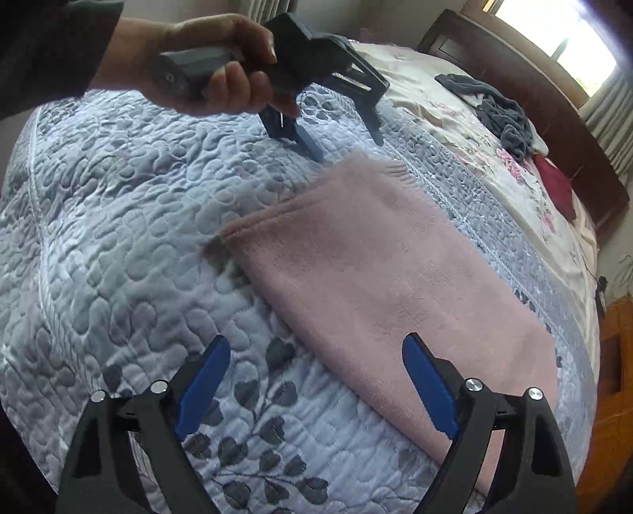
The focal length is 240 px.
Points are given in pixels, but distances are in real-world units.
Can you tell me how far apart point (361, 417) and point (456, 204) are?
373 mm

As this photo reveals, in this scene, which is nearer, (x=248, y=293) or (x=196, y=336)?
(x=196, y=336)

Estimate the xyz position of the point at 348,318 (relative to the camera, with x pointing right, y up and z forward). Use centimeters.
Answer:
(2.5, -3.8, 18.9)

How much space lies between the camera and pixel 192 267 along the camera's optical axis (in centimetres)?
15.8

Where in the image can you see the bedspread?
(99, 237)

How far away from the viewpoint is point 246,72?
0.135 meters

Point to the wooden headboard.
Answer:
(534, 99)

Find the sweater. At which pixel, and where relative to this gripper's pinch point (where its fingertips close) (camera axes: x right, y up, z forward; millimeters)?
[388,277], offset (65, 29, 89)

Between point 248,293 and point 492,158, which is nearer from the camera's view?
point 248,293

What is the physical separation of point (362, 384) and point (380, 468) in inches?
2.84

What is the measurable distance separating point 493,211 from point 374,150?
286 millimetres

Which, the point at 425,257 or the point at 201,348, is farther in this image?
the point at 425,257

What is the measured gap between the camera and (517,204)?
468 mm

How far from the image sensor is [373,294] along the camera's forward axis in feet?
0.675

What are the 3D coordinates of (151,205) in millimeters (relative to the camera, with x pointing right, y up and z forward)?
(-141, 55, 168)

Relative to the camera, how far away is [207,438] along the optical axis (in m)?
0.118

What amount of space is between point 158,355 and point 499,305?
358 mm

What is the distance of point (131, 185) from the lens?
17.0cm

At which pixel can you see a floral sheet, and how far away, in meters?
(455, 119), 0.562 meters

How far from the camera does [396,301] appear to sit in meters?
0.208

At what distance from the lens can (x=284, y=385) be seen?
151 mm
